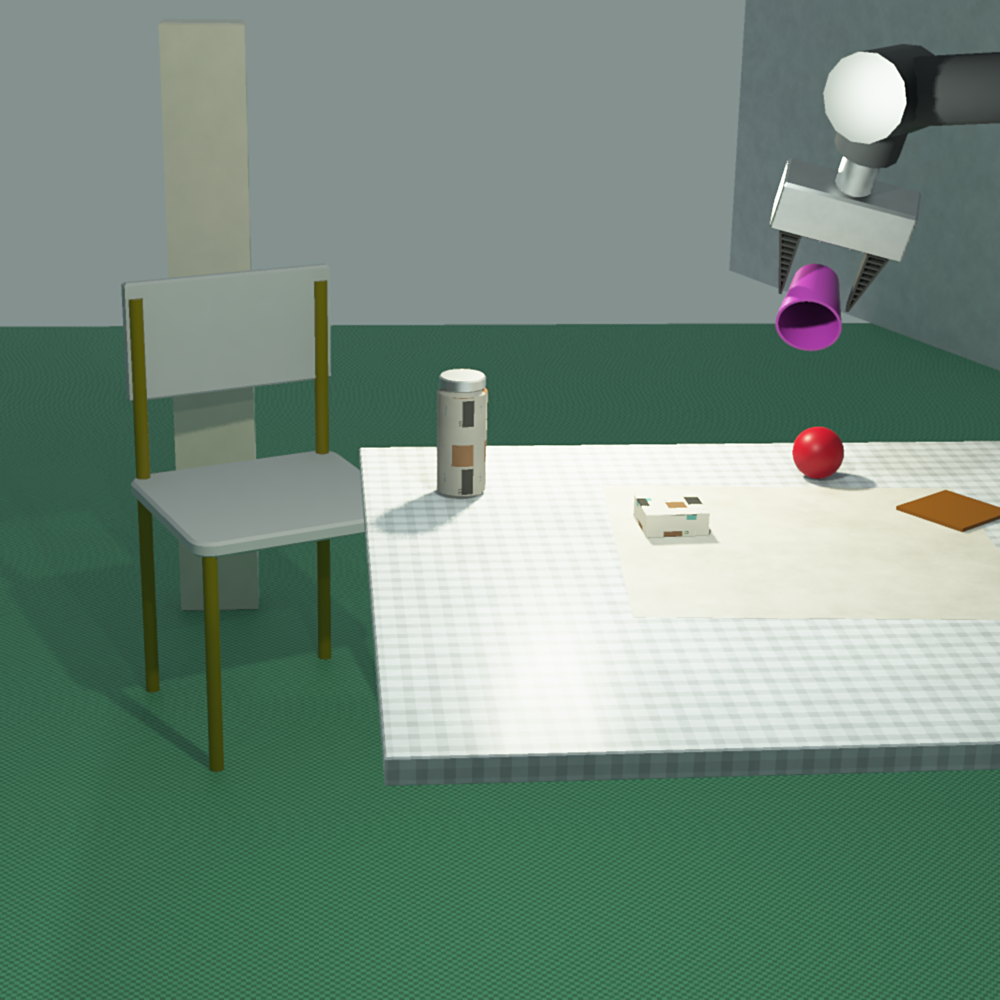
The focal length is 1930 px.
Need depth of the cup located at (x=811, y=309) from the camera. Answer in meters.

2.24

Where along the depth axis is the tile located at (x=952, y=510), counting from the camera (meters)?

2.37

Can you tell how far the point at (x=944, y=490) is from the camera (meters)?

2.44

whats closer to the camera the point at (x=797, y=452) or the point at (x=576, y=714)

point at (x=576, y=714)

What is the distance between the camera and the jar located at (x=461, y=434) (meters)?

2.36

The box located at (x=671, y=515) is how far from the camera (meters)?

2.27

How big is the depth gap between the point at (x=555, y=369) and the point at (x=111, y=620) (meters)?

1.98

